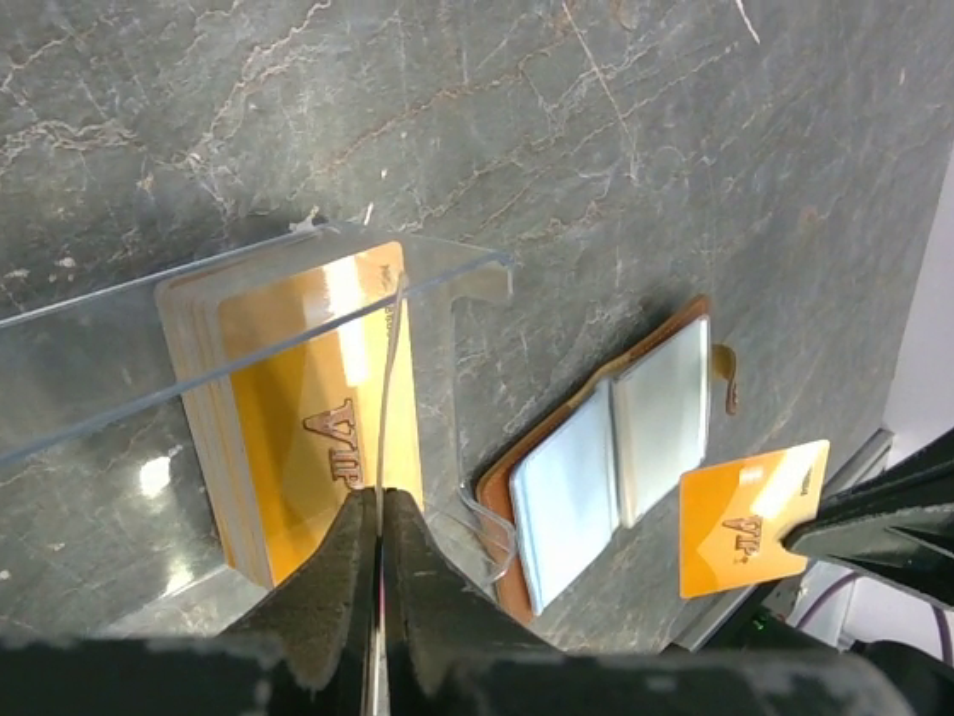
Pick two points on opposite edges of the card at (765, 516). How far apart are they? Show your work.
Actual size ≈ 5.4 cm
Endpoints: (679, 536), (817, 505)
Apparent size = √((817 − 679)² + (536 − 505)²) = 141 px
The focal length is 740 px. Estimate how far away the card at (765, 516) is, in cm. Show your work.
Depth = focal length × actual size ÷ apparent size = 740 × 5.4 ÷ 141 = 28.3 cm
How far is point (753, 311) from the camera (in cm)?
42.0
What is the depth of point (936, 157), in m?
0.55
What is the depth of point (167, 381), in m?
0.19
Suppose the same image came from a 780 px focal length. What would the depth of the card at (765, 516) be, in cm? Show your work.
Depth = focal length × actual size ÷ apparent size = 780 × 5.4 ÷ 141 = 29.9 cm
